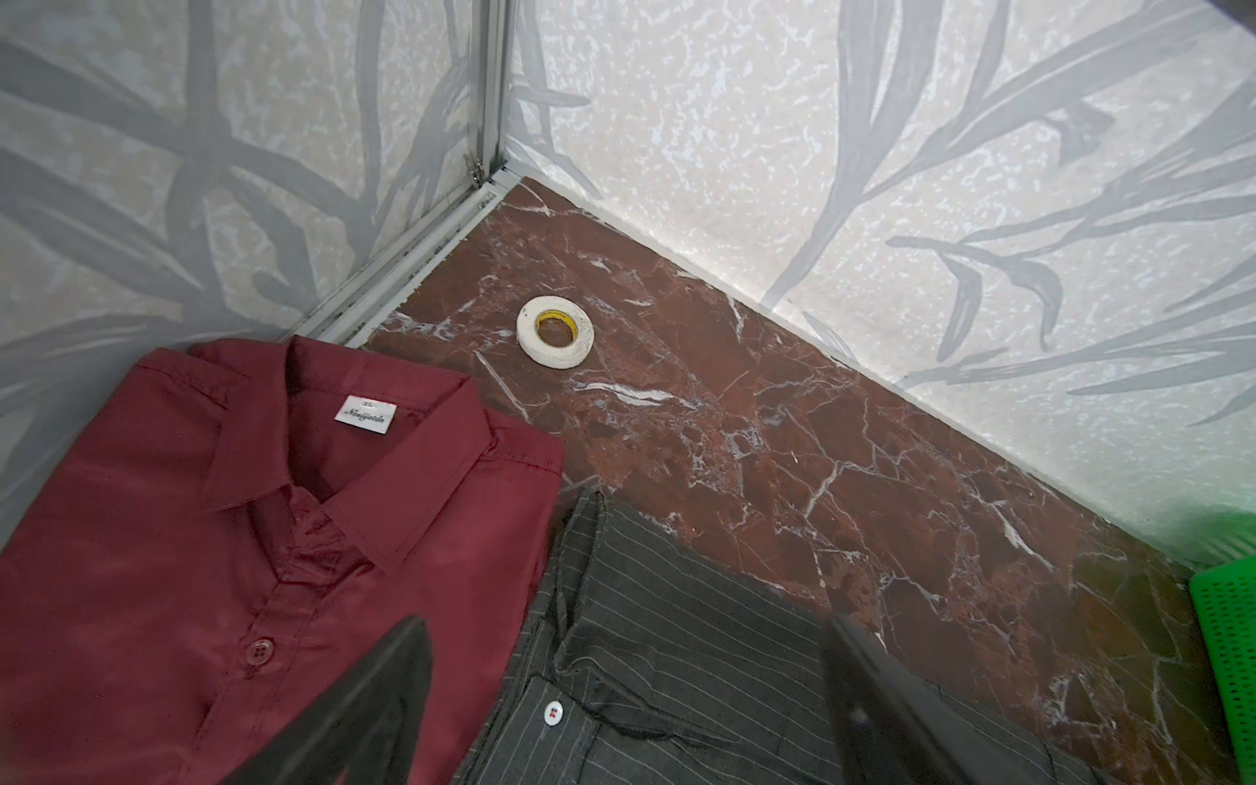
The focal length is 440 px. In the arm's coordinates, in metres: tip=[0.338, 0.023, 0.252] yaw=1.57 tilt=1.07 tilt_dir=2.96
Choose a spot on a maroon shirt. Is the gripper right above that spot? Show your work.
Maroon shirt: pixel (233, 535)
Spot straight below the gripper: (511, 678)
Gap right in the picture ≈ -0.166 m
Gap up in the picture ≈ 0.066 m
Picture right, in the arm's axes = (cos(yaw), sin(yaw)) = (cos(1.57), sin(1.57)) = (0.001, 1.000)
Picture up, in the arm's axes = (-sin(yaw), cos(yaw)) = (-1.000, 0.001)
Move = gap right × picture right + gap up × picture up = -0.166 × (0.001, 1.000) + 0.066 × (-1.000, 0.001) = (-0.066, -0.166) m
New position = tip + move = (0.338, 0.023) + (-0.066, -0.166) = (0.272, -0.143) m
Length of the move = √((-0.066)² + (-0.166)²) = 0.179 m
Lined up (within 0.02 m)? 0.179 ≥ 0.02, so no
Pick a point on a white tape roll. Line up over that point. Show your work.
White tape roll: pixel (547, 306)
Spot straight below the gripper: (511, 678)
Gap right in the picture ≈ -0.002 m
Gap up in the picture ≈ 0.290 m
Picture right, in the arm's axes = (cos(yaw), sin(yaw)) = (cos(1.57), sin(1.57)) = (0.001, 1.000)
Picture up, in the arm's axes = (-sin(yaw), cos(yaw)) = (-1.000, 0.001)
Move = gap right × picture right + gap up × picture up = -0.002 × (0.001, 1.000) + 0.290 × (-1.000, 0.001) = (-0.290, -0.002) m
New position = tip + move = (0.338, 0.023) + (-0.290, -0.002) = (0.048, 0.021) m
Length of the move = √((-0.290)² + (-0.002)²) = 0.290 m
Already lined up (within 0.02 m)? 0.290 ≥ 0.02, so no
